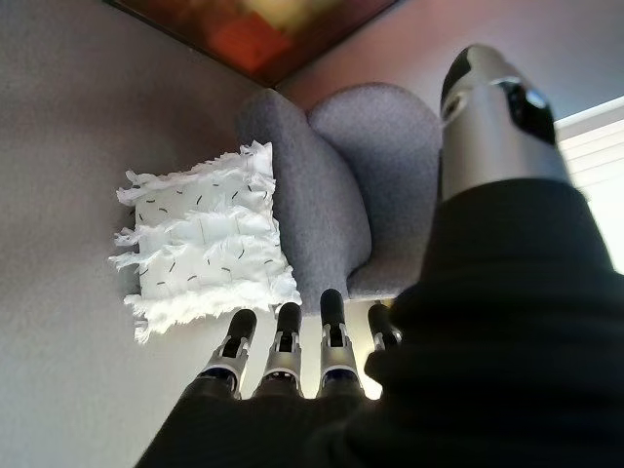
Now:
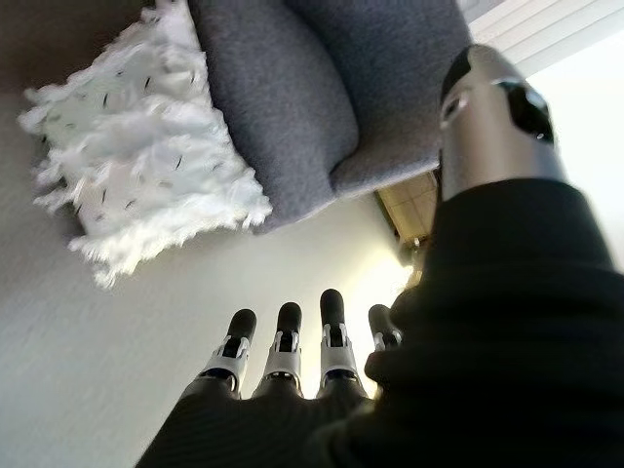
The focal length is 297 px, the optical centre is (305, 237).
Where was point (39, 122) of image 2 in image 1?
[134, 199]
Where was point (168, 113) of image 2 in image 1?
[243, 218]
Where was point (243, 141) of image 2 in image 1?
[288, 244]
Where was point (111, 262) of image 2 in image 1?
[152, 320]
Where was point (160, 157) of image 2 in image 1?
[228, 248]
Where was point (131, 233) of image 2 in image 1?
[182, 300]
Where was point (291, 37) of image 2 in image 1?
[333, 171]
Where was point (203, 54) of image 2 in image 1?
[274, 180]
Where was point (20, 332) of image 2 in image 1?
[64, 372]
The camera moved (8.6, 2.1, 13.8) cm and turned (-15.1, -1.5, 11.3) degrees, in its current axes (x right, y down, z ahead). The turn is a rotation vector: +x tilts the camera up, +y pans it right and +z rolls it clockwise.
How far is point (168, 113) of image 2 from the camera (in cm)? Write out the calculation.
Same point in image 1: (243, 218)
Lens distortion: small
Corrected for the turn = (243, 218) rotated by (15.1, 1.5, -11.3) degrees = (238, 150)
Disparity in x = 238 - 168 = 70 px
Pixels from centre = 238 - 305 = -67 px
Depth = (focal length × move right - pixels from centre × move ahead) / disparity = (297 × 8.6 - (-67) × 13.8) / 70 = (2554.2 - (-924.6)) / 70 = 3478.8 / 70 = 49.7 cm
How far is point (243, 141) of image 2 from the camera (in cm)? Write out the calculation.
Same point in image 1: (288, 244)
Lens distortion: small
Corrected for the turn = (288, 244) rotated by (15.1, 1.5, -11.3) degrees = (289, 167)
Disparity in x = 289 - 243 = 46 px
Pixels from centre = 289 - 305 = -16 px
Depth = (focal length × move right - pixels from centre × move ahead) / disparity = (297 × 8.6 - (-16) × 13.8) / 46 = (2554.2 - (-220.8)) / 46 = 2775 / 46 = 60.3 cm
